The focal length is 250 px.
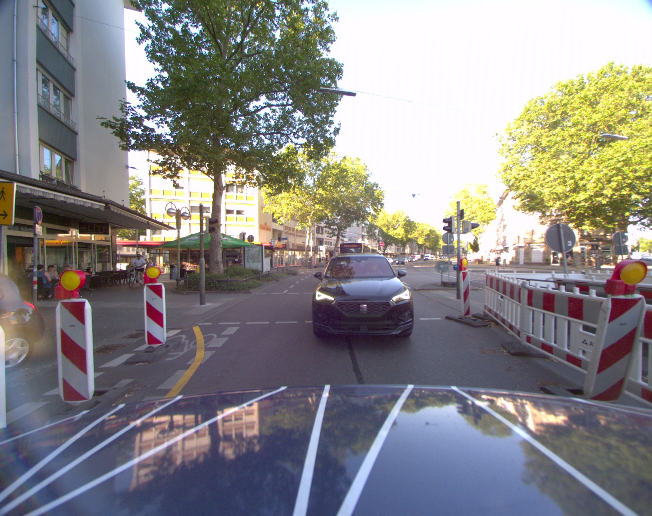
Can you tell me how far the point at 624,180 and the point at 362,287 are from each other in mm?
31772

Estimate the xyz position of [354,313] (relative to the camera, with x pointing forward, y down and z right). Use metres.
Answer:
(3.83, 0.87, 0.44)

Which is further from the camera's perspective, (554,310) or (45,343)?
(554,310)

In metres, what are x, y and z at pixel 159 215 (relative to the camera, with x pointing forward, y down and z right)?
(29.44, -4.98, -19.76)

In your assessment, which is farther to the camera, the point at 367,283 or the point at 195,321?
the point at 195,321

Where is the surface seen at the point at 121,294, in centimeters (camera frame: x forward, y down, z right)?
(1119, 168, -927)

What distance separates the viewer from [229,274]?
13.0 metres

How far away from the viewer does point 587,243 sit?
123 feet

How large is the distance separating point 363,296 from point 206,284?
887cm

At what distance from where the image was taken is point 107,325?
636 cm

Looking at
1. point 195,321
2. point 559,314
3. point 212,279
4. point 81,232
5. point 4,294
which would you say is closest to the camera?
point 559,314

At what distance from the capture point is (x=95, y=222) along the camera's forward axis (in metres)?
12.6

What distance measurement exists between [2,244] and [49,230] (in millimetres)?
2412

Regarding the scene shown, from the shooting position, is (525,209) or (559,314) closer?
(559,314)

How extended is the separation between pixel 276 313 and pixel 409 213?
3010 inches

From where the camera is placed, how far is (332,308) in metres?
3.98

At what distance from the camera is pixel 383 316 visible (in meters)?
3.88

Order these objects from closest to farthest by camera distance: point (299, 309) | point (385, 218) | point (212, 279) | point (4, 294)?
point (4, 294) < point (299, 309) < point (212, 279) < point (385, 218)

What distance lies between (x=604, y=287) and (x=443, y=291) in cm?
555

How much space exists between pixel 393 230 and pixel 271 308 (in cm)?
7445

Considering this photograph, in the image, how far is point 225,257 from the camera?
31740 millimetres

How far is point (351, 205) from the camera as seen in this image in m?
42.5

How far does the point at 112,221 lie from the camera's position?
1318cm
